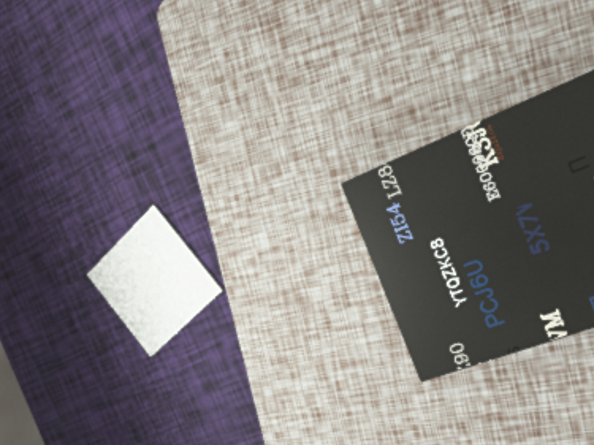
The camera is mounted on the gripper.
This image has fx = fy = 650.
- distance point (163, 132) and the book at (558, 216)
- 9.9 in or so.
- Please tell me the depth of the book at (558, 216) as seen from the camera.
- 13.5 in or so.
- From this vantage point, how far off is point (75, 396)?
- It's roughly 18.6 in from the lens.
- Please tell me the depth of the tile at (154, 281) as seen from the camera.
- 17.4 in.
